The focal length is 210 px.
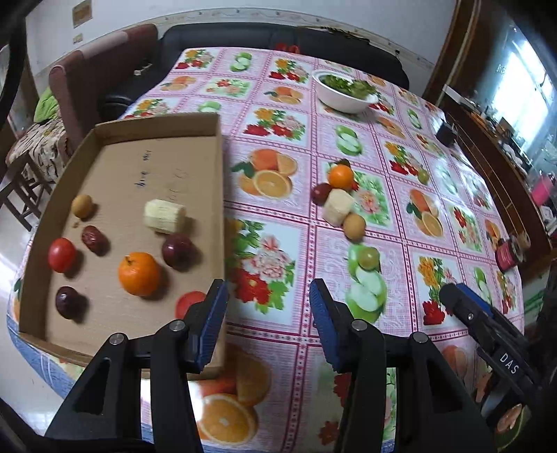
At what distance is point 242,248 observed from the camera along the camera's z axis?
0.201 metres

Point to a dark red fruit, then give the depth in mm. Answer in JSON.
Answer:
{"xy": [320, 192], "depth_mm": 234}

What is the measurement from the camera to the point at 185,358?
0.062 metres

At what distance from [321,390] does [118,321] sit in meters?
0.178

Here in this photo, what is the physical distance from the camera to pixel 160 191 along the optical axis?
217 millimetres

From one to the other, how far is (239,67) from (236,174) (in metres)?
0.367

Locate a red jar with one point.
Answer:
(506, 256)

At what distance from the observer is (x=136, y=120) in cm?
23.8

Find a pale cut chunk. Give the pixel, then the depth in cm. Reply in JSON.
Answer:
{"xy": [164, 216], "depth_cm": 16.9}

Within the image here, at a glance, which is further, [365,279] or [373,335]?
[365,279]

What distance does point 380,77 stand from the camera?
42.89 inches

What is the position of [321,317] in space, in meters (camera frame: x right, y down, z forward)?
(0.025, 0.041, 0.092)

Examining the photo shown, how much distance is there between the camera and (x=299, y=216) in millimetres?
230

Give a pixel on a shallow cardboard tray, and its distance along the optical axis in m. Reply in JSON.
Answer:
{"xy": [115, 134], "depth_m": 0.242}

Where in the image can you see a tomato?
[61,255]

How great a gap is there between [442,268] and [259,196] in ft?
0.860

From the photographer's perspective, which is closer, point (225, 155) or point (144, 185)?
point (144, 185)

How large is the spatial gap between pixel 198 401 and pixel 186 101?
1.453 feet

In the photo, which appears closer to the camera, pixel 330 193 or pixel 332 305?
pixel 332 305

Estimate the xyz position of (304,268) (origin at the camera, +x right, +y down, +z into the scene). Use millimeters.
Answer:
(34, 37, 198)

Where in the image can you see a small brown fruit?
(82, 206)

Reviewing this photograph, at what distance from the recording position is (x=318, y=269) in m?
0.199

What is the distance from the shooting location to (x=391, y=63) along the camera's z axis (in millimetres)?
1011
